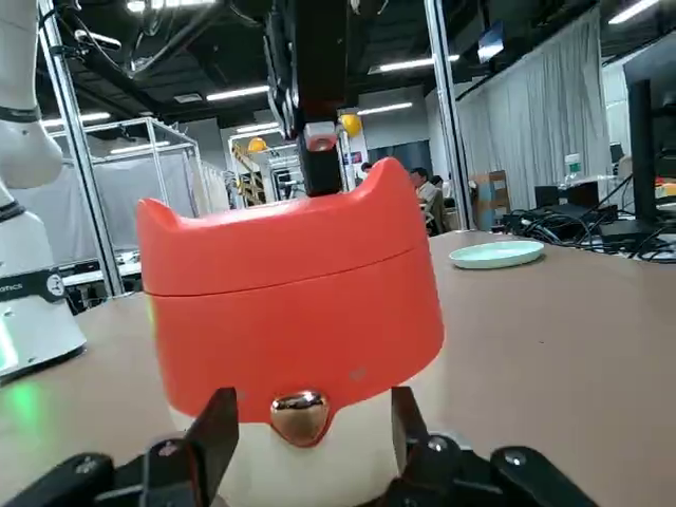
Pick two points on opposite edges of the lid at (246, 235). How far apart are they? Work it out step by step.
Real size ≈ 14.7 cm
Opposite edges: (140, 254), (418, 207)
Size in pixels = sqrt((418 - 140)^2 + (254 - 207)^2) = 282 px
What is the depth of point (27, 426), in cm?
42.8
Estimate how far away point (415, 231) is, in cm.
21.7
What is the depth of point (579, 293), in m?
0.546
